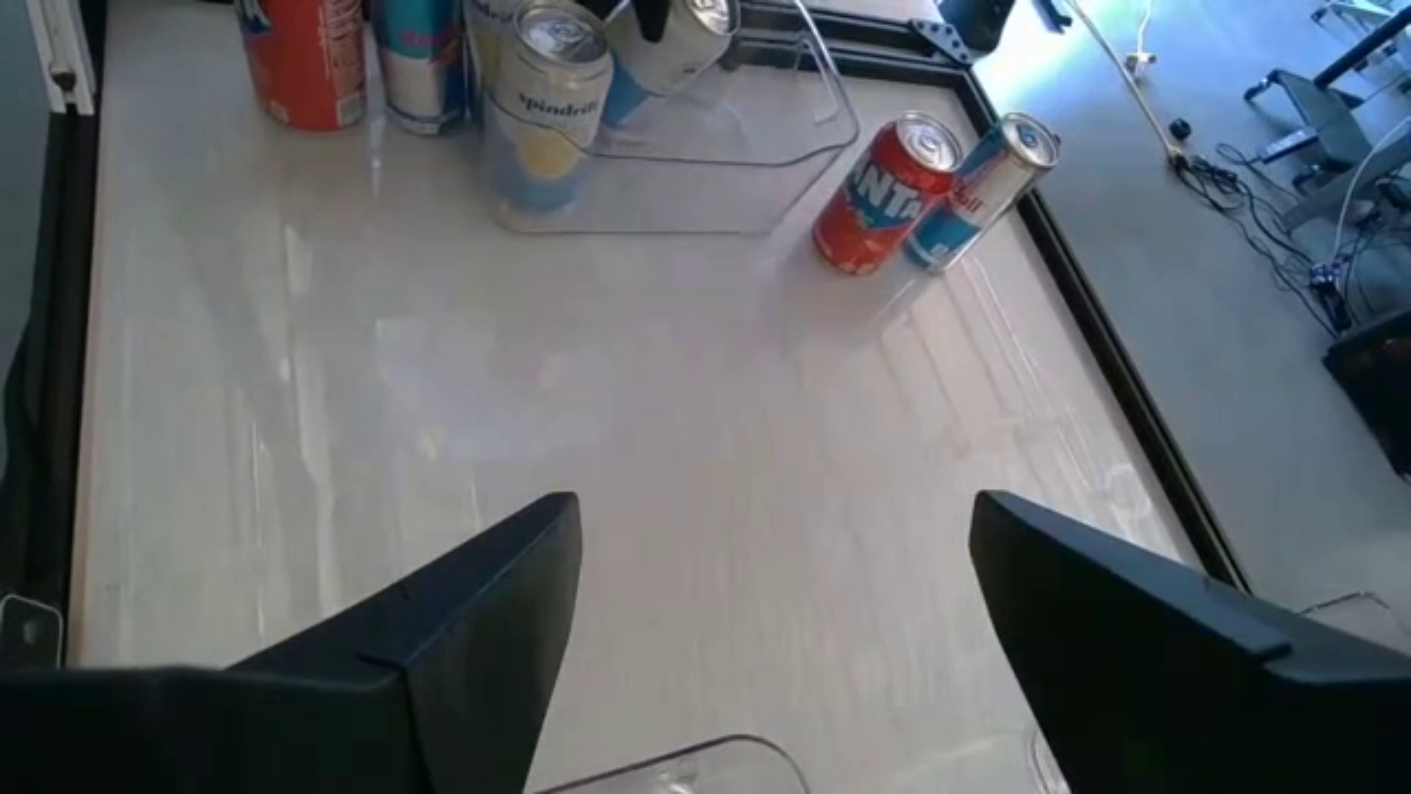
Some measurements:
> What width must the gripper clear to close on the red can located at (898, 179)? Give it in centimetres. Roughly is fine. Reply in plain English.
6 cm or so.
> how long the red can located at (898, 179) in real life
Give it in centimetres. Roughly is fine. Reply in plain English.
Estimated 13 cm.
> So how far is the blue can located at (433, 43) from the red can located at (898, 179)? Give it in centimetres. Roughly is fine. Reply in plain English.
My estimate is 32 cm.
